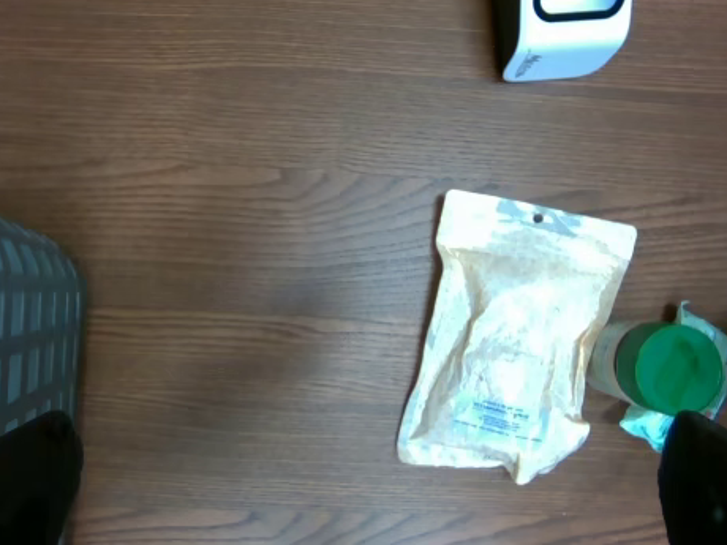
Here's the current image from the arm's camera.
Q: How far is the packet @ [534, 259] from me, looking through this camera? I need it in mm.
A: 419
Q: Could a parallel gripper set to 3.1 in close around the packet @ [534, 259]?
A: No.
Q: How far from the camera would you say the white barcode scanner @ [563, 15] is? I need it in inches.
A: 15.1
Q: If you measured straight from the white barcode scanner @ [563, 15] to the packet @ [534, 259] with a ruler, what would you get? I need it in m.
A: 0.188
